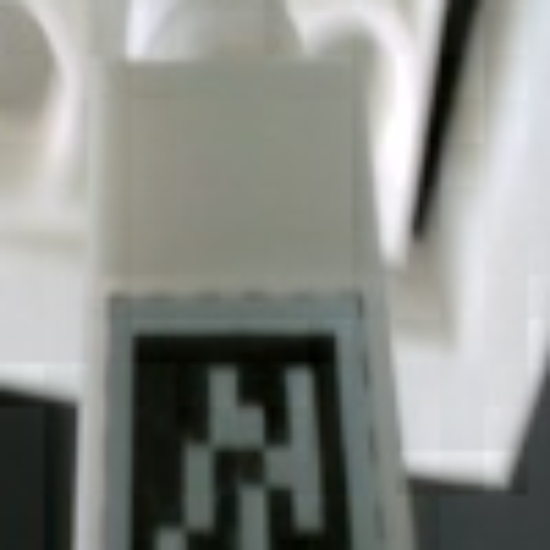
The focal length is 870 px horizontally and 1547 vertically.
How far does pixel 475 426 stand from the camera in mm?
200

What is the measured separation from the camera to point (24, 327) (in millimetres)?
178

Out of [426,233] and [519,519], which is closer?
[426,233]

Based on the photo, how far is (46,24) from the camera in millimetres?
166

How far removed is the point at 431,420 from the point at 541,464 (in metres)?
0.058

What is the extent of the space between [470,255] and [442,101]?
25mm

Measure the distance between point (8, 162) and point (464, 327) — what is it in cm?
9.9

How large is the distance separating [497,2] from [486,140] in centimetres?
1.6

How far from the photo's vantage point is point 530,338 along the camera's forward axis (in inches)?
7.66

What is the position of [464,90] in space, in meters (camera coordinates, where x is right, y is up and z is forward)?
(0.041, 0.022, 0.198)

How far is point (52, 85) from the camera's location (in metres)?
0.187

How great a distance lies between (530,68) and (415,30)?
0.022m

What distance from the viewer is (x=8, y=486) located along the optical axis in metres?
0.222

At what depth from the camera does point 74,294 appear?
0.582 ft

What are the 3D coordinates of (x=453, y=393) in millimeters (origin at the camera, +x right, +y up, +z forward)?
(39, -15, 197)

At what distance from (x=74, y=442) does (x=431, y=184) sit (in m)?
0.096

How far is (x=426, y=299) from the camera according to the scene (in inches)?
7.87

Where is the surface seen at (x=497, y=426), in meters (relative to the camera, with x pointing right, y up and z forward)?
(0.050, -0.019, 0.201)

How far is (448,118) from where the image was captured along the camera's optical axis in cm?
20.4
